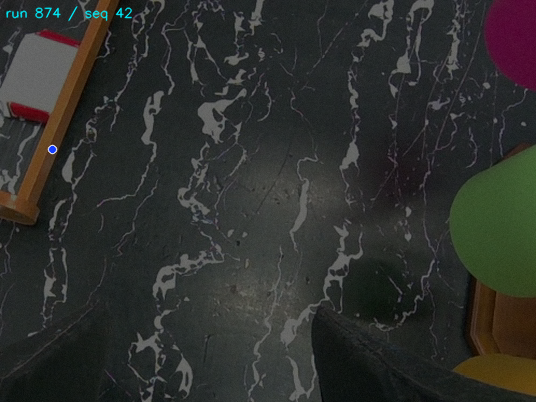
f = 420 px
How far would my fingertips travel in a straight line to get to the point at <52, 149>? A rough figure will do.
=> 25 cm
